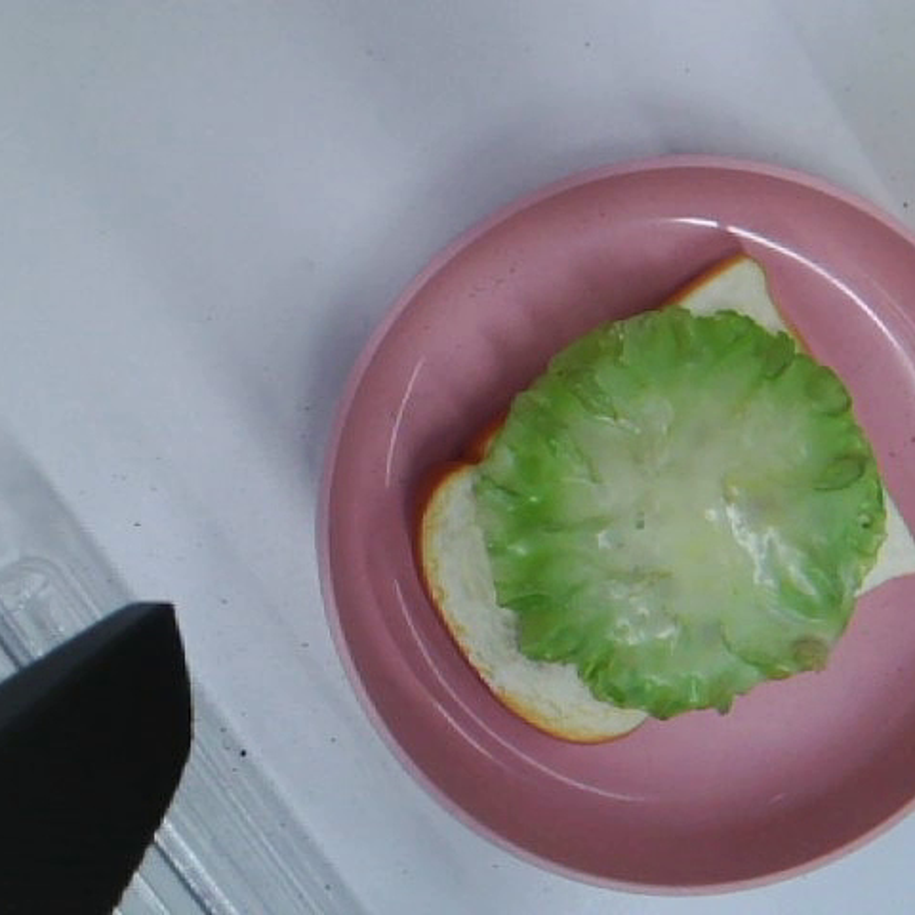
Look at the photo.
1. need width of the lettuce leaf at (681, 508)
Approximately 11.4cm.
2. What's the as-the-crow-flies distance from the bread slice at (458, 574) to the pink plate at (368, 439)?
Roughly 4.7cm.
